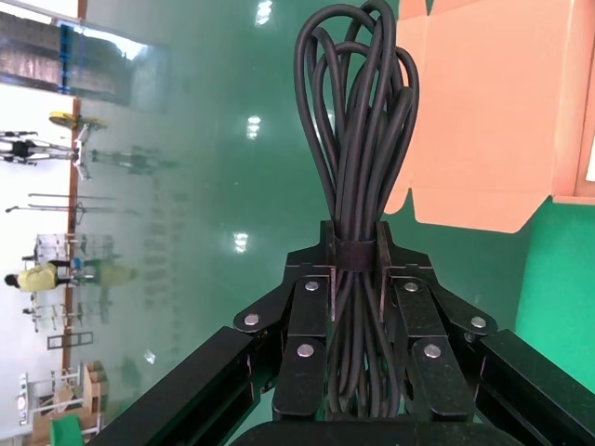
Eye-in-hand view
Find the depth of point column 499, row 397. (Unit: centimetres) Roughly is fine. 9
Give me the depth of point column 314, row 370. (Unit: centimetres) Roughly is fine. 9
Say the depth of point column 516, row 390. (Unit: centimetres) Roughly is fine. 9
What margin of depth does point column 454, row 224 have over point column 575, row 92 (centimetres)? Roughly is fine. 11
What's the distance to point column 593, row 112 from the camera position (centimetres)? Roughly is fine. 39
Point column 499, row 397 is how far from point column 584, row 124 (centimetres)? Roughly is fine. 42
What's the straight distance from point column 593, row 112 over to point column 314, row 370 (centimetres)? Roughly is fine. 45
distance camera point column 584, row 124
(Unit: centimetres) Roughly is fine. 40
